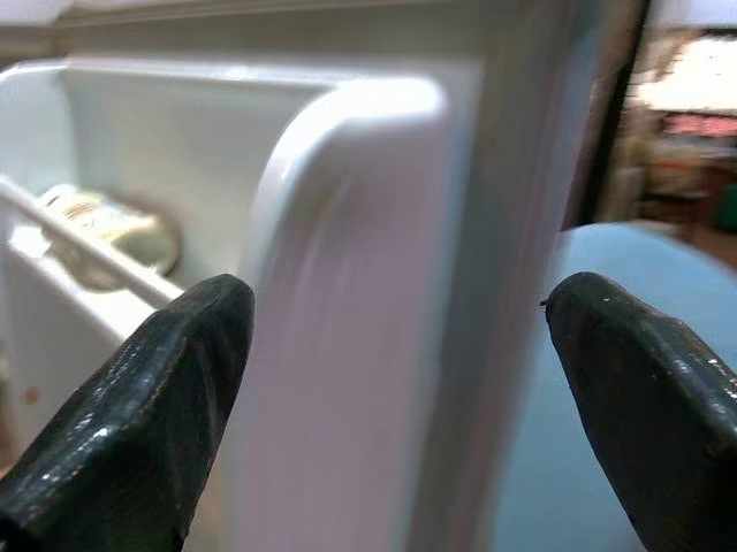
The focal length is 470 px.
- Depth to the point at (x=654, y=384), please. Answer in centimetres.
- Approximately 6.8 cm
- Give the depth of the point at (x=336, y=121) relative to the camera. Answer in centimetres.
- Approximately 12.5 cm
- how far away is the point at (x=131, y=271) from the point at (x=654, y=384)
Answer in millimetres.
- Approximately 196 mm
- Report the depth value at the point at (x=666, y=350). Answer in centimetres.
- Approximately 6.8 cm
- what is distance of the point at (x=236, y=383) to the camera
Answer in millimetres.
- Approximately 88 mm
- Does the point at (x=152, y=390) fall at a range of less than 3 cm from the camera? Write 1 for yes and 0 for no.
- 0
